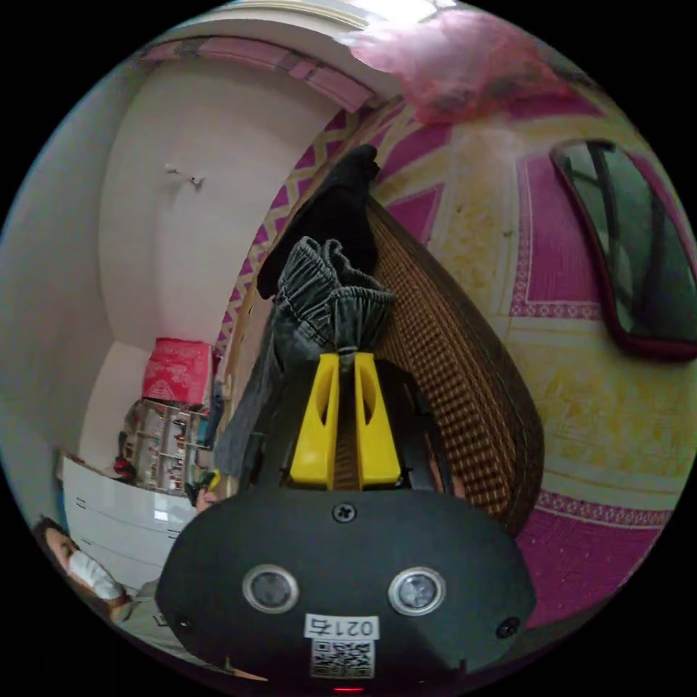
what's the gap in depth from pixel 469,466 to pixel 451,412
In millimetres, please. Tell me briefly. Taking pixel 469,466 as the reference, pixel 451,412 is farther away by 29 millimetres.
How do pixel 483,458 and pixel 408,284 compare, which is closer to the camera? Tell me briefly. Between pixel 483,458 and pixel 408,284, the one more in the foreground is pixel 483,458.
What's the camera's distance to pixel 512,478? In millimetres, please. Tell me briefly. In camera coordinates, pixel 512,478 has a depth of 108 millimetres.
